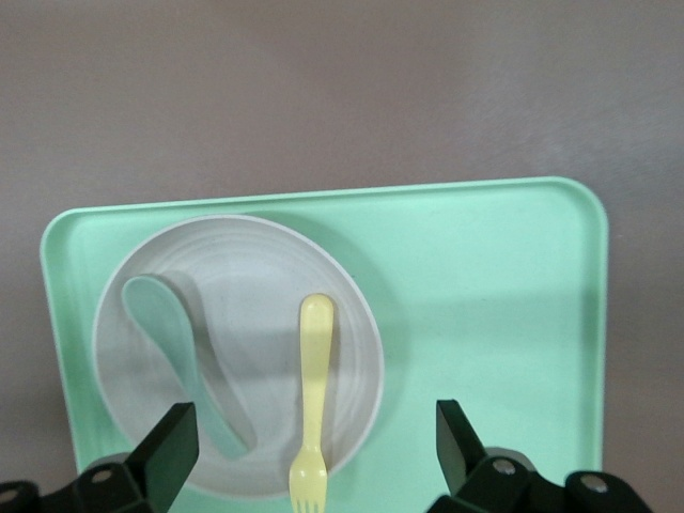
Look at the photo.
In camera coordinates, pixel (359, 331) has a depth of 28.0 centimetres.
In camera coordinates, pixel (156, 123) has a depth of 28.2 centimetres.
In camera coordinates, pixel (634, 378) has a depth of 27.4 centimetres.
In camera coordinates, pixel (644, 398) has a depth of 27.5 centimetres.
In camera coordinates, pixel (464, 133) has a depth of 26.3 centimetres.
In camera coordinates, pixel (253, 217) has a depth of 25.9 centimetres.
